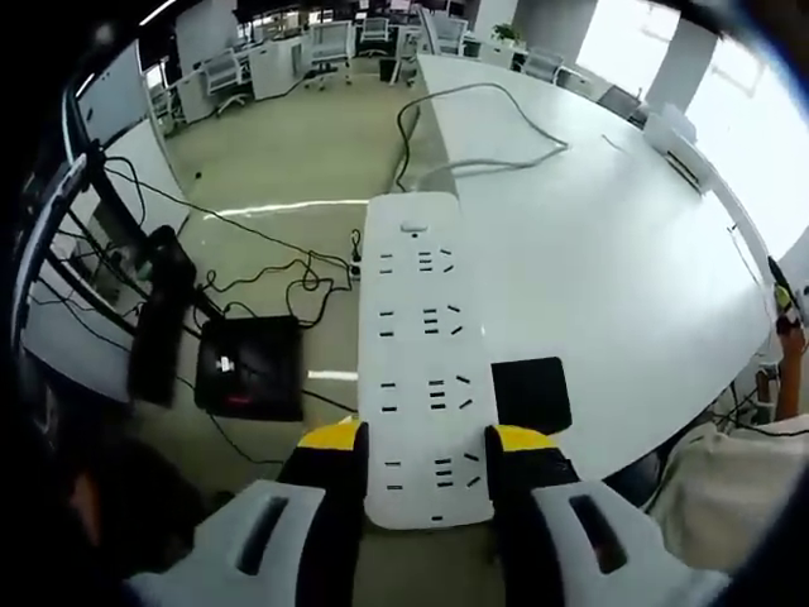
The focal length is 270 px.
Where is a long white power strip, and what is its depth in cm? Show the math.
Pixel: (417, 343)
Opposite edges: (358, 365), (486, 354)
Size in the image = √((486 − 358)² + (365 − 354)²) = 128 px
True size ≈ 7.0 cm
Distance = focal length × true size / size in the image = 270 × 7.0 / 128 = 14.8 cm
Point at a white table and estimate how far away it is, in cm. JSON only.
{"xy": [620, 266], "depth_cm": 22.4}
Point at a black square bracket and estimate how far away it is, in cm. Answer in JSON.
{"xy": [531, 393], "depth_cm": 14.7}
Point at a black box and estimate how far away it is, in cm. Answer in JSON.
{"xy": [245, 371], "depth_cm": 74.6}
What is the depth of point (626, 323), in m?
0.19
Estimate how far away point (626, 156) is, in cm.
43.6
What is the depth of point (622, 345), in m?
0.18
